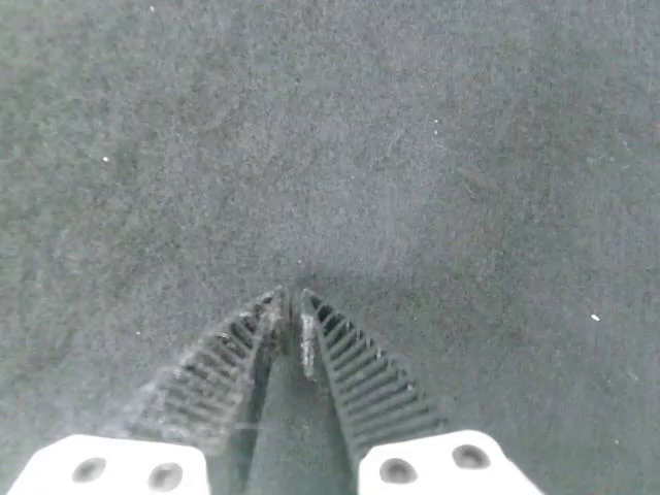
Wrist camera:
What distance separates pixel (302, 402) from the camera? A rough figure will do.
about 14 centimetres
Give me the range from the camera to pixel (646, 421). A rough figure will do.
about 15 centimetres
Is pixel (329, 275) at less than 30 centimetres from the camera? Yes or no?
yes
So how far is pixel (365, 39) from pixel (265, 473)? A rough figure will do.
about 14 centimetres
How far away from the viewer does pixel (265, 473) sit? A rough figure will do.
about 13 centimetres
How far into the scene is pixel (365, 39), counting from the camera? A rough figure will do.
about 15 centimetres
